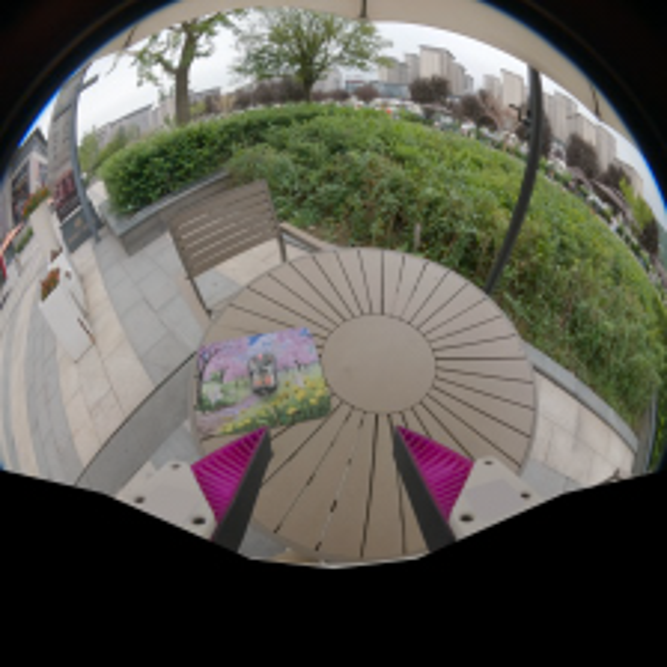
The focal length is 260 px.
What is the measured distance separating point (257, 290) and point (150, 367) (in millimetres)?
1243

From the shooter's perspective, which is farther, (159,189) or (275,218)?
(159,189)

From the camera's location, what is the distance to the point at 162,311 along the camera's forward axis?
1671 mm

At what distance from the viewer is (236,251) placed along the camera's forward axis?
1089 mm

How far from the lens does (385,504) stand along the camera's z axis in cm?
36.8

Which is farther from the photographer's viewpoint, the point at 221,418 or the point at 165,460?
the point at 165,460

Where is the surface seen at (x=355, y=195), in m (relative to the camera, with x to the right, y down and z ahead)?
(0.189, -1.182, 2.019)

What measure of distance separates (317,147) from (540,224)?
7.374 ft

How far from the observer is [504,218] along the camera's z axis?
4.513 feet

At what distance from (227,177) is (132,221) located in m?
1.344

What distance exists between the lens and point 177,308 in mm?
1691

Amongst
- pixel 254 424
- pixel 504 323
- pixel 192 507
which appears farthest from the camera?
pixel 504 323

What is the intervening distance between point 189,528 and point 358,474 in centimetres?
40.5

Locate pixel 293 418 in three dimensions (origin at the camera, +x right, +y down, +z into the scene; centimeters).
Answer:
(-7.6, 16.1, 46.7)

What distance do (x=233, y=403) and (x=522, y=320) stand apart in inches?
78.08

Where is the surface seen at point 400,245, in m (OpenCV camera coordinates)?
(0.544, -0.708, 2.000)

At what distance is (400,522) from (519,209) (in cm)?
108.6

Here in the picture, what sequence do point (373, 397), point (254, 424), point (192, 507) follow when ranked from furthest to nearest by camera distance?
point (373, 397) → point (254, 424) → point (192, 507)

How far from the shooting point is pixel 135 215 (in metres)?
2.196

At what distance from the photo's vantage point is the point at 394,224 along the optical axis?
6.608 feet

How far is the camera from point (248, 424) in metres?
0.453

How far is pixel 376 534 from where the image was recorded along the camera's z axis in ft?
1.086

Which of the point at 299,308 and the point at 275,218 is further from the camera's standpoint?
the point at 275,218
